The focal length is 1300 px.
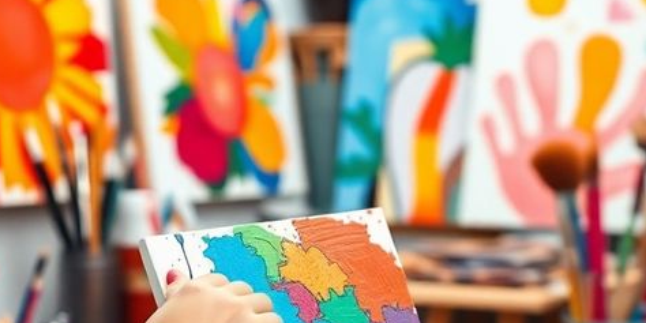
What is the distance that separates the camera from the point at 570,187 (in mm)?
1950

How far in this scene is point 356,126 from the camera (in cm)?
287

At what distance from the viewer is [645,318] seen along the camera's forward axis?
80.8 inches

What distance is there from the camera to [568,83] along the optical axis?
263 centimetres

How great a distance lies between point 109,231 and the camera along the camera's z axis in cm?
215

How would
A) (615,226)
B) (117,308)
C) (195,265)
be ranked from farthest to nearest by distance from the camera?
(615,226) > (117,308) > (195,265)

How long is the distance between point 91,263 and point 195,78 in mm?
622

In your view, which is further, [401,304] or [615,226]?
[615,226]

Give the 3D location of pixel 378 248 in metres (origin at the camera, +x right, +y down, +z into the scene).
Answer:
(0.04, 0.07, 1.05)

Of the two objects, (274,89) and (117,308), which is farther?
(274,89)

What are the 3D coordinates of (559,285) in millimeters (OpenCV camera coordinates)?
(421, 221, 2280)

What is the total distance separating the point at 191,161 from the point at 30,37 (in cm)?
48

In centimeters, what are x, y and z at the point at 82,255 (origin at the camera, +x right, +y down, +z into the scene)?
(-38, 15, 208)

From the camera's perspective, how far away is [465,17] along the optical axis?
281 cm

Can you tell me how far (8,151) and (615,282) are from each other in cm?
103

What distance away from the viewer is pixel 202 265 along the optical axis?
923 millimetres

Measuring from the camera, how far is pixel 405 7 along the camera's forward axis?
2.86 m

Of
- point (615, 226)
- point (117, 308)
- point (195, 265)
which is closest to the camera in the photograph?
point (195, 265)

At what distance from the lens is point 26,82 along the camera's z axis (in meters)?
2.16

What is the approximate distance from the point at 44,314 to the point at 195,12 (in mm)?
708

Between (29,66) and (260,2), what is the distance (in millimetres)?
771

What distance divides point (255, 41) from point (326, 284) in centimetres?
184

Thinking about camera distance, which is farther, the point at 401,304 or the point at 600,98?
the point at 600,98
